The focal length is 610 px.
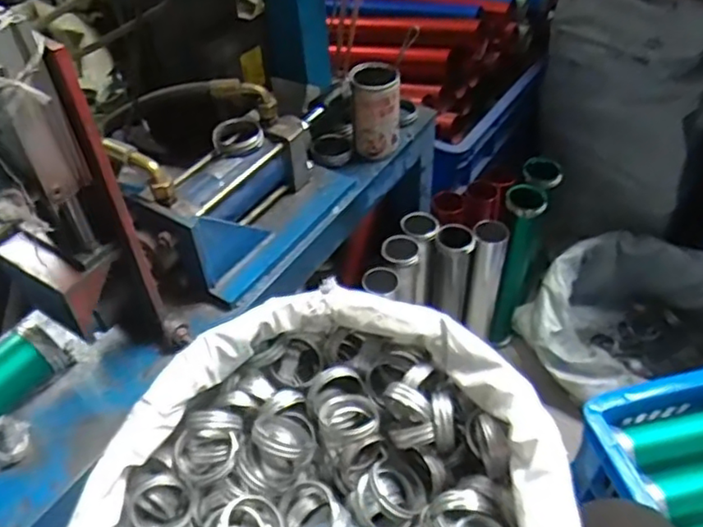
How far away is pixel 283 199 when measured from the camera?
0.76 m

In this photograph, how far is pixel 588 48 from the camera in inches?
42.09

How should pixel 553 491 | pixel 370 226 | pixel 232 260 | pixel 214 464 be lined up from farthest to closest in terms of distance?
pixel 370 226 → pixel 232 260 → pixel 214 464 → pixel 553 491

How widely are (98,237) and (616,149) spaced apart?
3.086 feet

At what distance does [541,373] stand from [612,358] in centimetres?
12.0

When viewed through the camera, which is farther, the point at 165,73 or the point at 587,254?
the point at 587,254

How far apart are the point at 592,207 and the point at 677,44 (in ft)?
1.14

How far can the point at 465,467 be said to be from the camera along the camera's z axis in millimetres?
584

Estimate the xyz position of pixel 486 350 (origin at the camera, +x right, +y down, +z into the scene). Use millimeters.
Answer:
(120, 78, 555)

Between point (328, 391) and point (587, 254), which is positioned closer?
point (328, 391)

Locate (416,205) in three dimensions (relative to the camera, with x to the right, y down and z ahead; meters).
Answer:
(0.105, -0.093, 0.994)

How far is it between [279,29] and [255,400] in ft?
1.57

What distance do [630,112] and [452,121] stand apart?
304mm

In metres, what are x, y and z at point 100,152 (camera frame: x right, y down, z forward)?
(-0.193, -0.085, 0.463)

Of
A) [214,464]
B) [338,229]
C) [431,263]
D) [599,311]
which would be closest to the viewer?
[214,464]

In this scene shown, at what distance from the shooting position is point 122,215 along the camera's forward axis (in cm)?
50.9

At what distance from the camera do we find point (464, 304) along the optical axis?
0.99 metres

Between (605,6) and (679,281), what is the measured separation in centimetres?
47.9

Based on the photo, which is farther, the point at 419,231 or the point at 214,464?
the point at 419,231

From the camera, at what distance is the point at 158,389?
0.55m

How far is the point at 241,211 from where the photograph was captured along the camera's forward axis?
695mm

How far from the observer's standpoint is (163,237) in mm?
609

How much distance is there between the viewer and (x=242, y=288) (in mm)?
671
